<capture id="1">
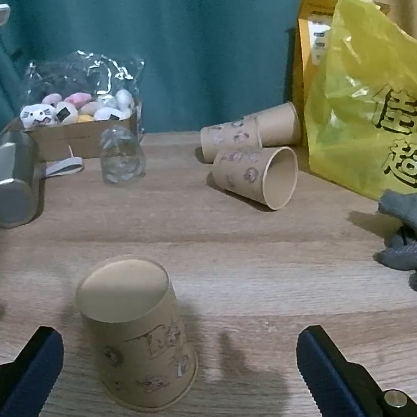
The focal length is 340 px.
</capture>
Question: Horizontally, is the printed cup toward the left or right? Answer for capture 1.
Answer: left

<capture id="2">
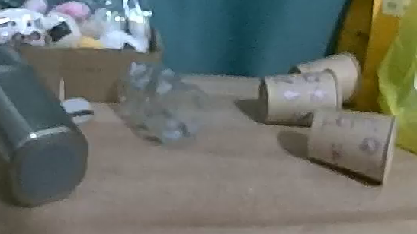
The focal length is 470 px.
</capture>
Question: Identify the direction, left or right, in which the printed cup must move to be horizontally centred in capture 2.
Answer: left

